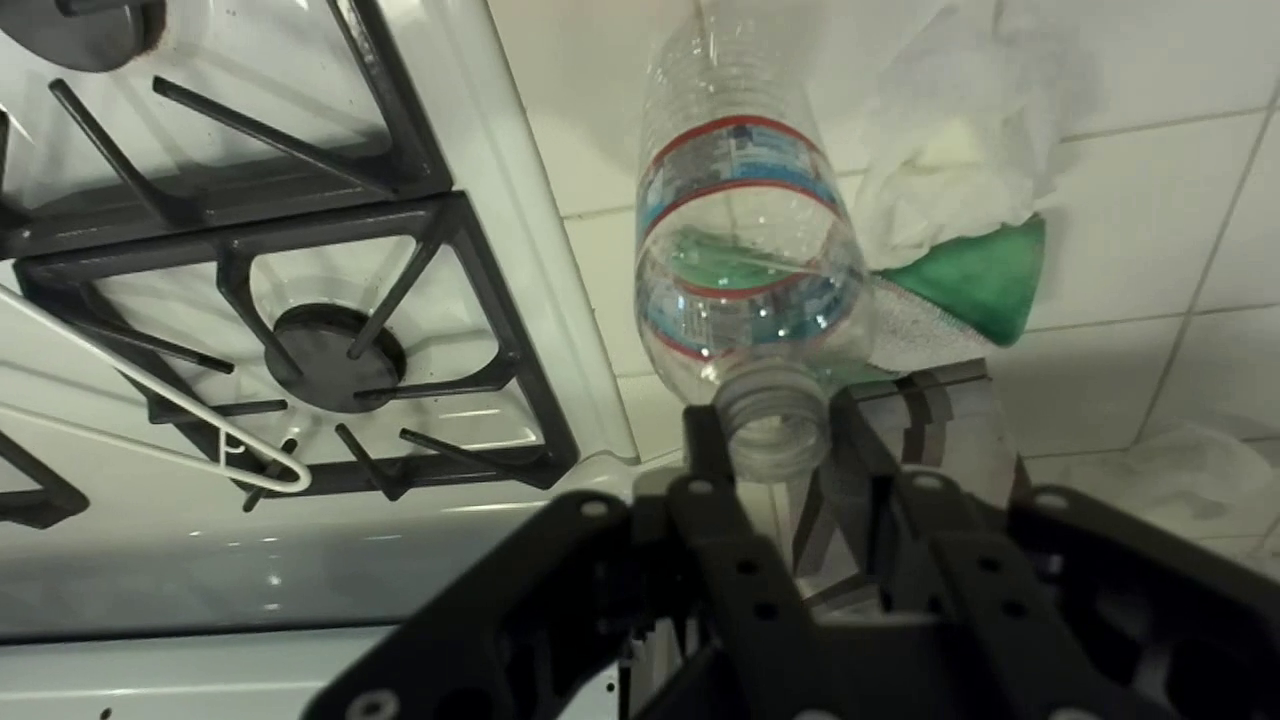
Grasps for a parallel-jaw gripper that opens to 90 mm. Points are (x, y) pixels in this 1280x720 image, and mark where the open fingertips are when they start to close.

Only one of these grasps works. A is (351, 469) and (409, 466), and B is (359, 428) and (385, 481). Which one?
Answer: A

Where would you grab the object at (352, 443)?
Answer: [[338, 463], [409, 448]]

